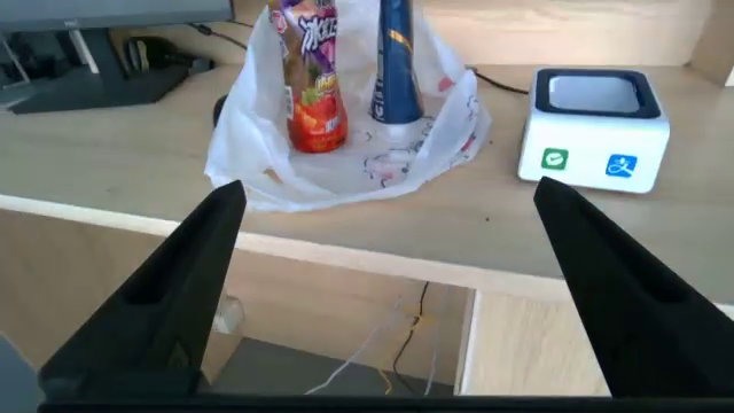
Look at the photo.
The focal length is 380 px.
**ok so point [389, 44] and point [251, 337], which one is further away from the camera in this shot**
Point [251, 337]

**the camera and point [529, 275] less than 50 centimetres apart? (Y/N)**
Y

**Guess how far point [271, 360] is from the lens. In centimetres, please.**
121.0 centimetres

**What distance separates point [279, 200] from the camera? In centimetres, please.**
27.8 centimetres

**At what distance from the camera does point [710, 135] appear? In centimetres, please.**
37.3 centimetres

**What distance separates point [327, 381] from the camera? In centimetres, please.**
114.0 centimetres

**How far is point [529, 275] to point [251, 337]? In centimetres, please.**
122.3 centimetres

